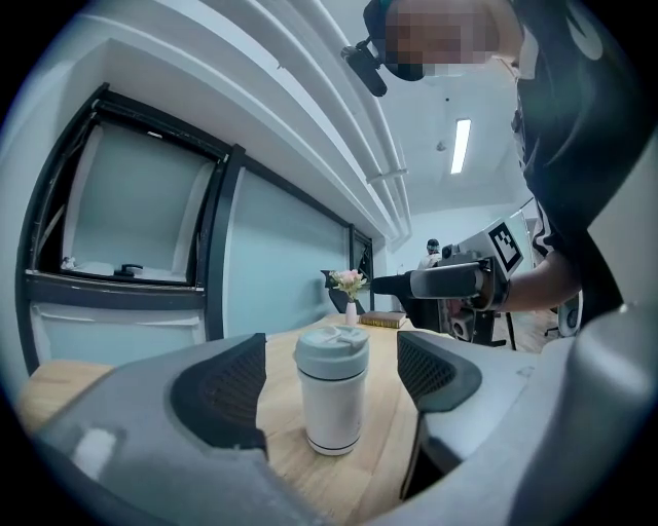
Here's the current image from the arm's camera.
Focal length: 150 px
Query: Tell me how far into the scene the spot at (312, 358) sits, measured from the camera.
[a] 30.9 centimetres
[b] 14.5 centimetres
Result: b
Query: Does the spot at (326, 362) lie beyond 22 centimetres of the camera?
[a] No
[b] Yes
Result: a
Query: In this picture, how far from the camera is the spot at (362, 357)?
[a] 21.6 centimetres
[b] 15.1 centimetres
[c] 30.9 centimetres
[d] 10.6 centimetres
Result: b
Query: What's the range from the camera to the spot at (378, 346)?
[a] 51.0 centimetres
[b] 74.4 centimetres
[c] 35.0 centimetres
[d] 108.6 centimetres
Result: a
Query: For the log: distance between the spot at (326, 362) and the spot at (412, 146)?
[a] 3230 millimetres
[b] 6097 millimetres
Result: a
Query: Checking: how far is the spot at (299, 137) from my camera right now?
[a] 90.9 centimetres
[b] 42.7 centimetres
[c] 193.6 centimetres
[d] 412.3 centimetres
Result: a
